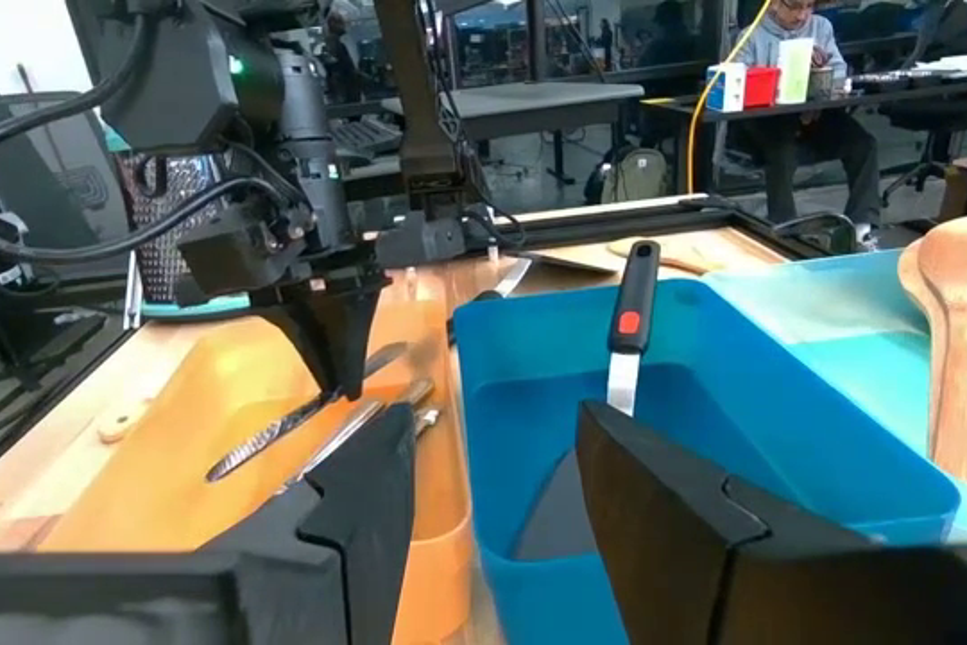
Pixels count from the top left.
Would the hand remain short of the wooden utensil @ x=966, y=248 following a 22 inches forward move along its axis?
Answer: No.
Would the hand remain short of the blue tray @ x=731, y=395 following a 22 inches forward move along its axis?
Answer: No.
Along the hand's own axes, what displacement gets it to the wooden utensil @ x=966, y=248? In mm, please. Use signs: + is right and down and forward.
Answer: [308, 25, 255]
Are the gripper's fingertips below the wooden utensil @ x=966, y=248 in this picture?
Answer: Yes.
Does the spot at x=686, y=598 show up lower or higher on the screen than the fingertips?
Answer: Lower.
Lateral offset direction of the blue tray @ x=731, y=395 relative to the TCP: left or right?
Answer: right
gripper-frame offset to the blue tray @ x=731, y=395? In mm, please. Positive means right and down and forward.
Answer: [174, 121, 245]
